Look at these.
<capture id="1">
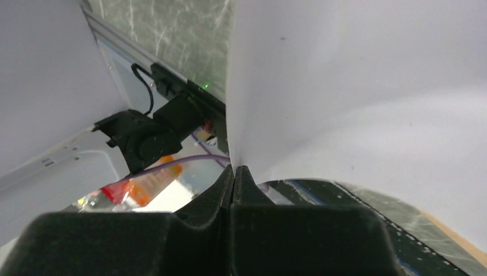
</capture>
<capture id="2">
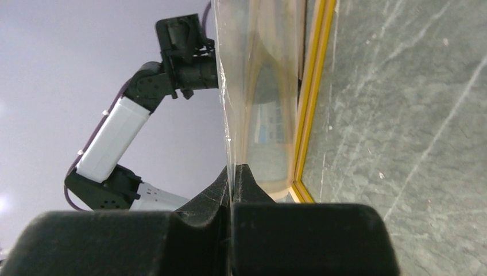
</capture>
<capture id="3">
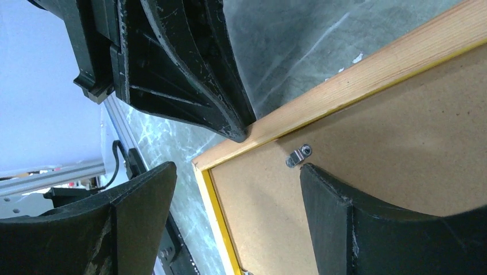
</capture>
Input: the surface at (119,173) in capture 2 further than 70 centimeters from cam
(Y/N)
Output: N
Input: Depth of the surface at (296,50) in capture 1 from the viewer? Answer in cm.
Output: approximately 20.7 centimeters
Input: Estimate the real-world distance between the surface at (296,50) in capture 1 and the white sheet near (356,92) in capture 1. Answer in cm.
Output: approximately 6.1 centimeters
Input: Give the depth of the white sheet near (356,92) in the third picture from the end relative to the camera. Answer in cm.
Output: approximately 20.6 centimeters
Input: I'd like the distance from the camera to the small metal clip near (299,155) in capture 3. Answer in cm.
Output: approximately 15.6 centimeters
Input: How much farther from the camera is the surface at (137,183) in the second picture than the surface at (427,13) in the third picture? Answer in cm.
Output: 43.0 centimeters
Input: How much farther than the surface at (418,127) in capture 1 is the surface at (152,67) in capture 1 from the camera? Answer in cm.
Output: approximately 22.8 centimeters
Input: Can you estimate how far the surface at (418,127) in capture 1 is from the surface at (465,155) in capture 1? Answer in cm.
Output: approximately 3.7 centimeters
